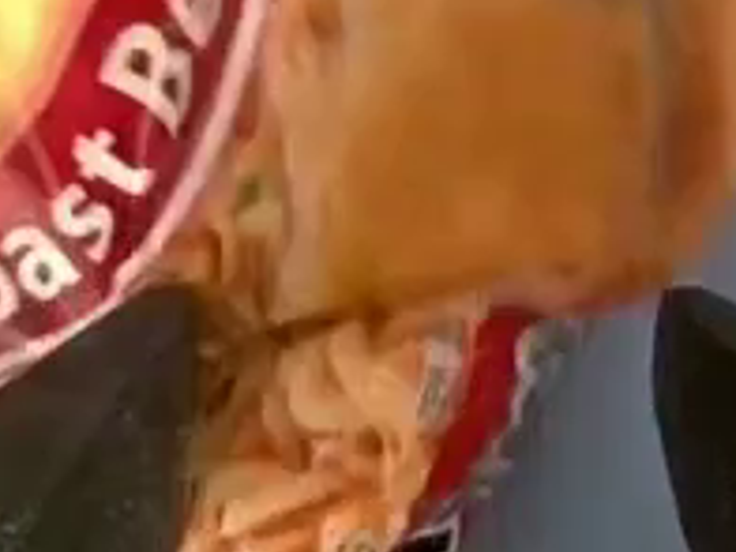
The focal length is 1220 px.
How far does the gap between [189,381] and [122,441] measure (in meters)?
0.02

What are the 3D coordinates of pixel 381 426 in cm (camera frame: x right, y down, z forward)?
(0.1, 1.3, 11.2)

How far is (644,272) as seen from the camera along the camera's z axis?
11.7 centimetres

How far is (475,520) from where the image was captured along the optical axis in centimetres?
12.5

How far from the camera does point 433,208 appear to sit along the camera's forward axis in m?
0.11

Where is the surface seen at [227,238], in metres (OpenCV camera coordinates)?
(-0.012, -0.003, 0.107)

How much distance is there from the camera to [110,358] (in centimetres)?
9.1

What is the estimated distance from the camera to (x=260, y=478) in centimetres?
11.2

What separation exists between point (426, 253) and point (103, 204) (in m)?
0.03

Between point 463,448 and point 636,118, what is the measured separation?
34 millimetres

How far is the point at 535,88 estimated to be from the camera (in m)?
0.11

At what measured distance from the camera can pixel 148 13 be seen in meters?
0.10

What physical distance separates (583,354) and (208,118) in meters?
0.05

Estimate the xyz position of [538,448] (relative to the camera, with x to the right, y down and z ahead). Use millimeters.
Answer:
(17, 17, 125)

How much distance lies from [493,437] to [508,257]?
0.056 ft

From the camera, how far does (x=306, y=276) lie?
0.357 ft

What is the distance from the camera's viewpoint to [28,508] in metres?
0.07
